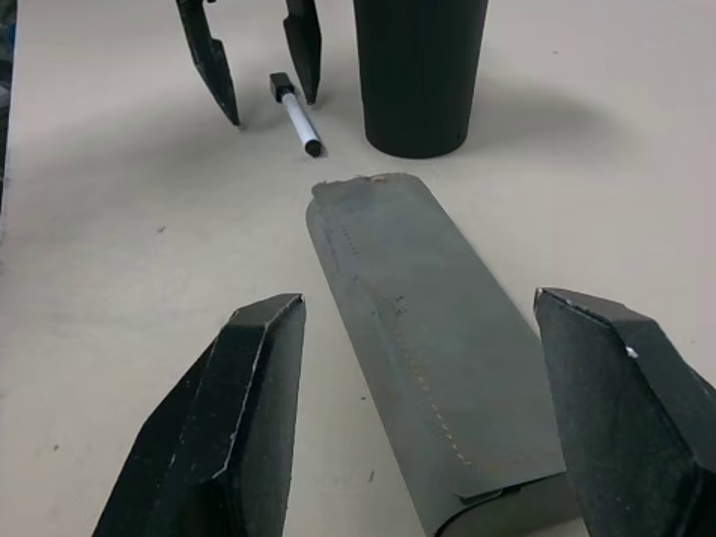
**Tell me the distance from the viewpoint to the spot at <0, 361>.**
Close to 209 mm.

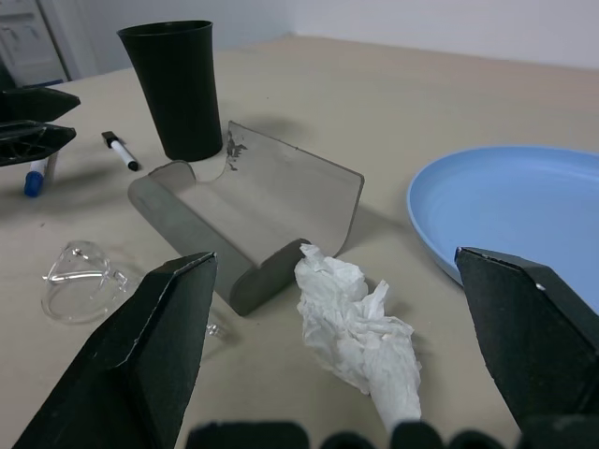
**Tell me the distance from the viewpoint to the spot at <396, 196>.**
Close to 273 mm.

